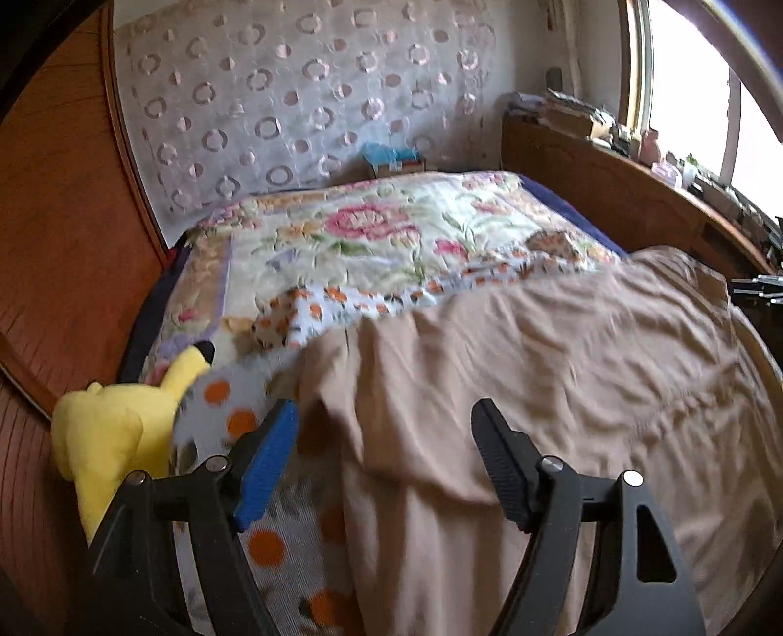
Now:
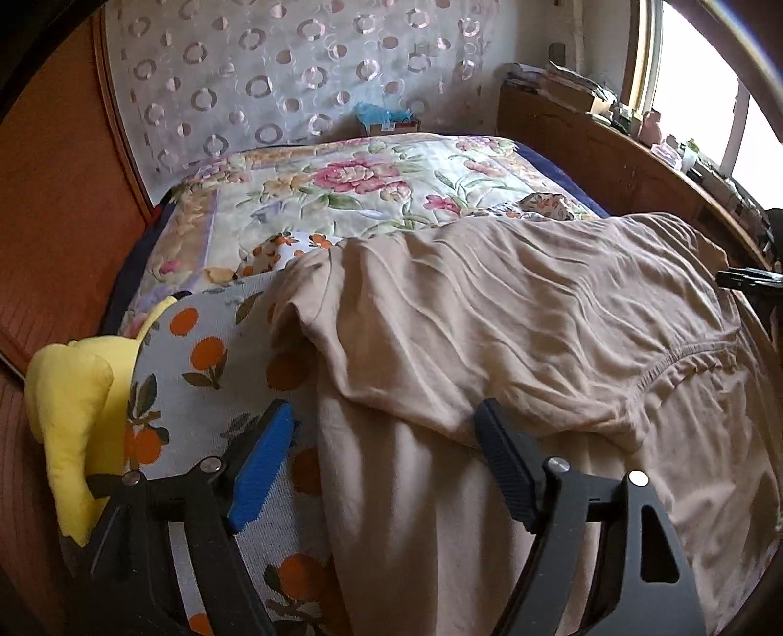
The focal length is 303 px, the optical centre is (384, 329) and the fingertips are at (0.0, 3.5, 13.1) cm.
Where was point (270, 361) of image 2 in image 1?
[299, 434]
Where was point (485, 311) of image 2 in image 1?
[484, 384]
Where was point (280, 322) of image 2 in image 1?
[308, 406]
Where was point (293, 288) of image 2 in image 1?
[317, 375]
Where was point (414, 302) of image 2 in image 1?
[421, 380]
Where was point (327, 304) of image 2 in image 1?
[346, 390]
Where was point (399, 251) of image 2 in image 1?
[408, 333]
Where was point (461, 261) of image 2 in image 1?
[463, 338]
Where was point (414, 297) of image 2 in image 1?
[420, 376]
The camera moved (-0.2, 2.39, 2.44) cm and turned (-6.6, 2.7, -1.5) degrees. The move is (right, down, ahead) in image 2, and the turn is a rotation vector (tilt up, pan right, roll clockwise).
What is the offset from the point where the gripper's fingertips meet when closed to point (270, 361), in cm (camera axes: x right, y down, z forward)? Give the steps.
In image 1: (299, 434)
Lens distortion: too large to triangulate
Depth ≈ 13.9 cm
Right of the camera ≈ -5.5 cm
Down from the camera ≈ 1.6 cm
From the fingertips = (right, down, depth) - fingertips = (-5.5, 1.6, 13.9) - (0.0, 3.5, 13.1) = (-5.5, -1.9, 0.8) cm
Would closing now pinch that exact spot? no
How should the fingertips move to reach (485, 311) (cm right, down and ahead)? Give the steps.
In image 1: (484, 384)
Lens distortion: too large to triangulate
Depth ≈ 14.3 cm
Right of the camera ≈ 5.0 cm
Down from the camera ≈ -0.9 cm
From the fingertips = (right, down, depth) - fingertips = (5.0, -0.9, 14.3) - (0.0, 3.5, 13.1) = (5.0, -4.4, 1.2) cm
Would closing now pinch that exact spot? no
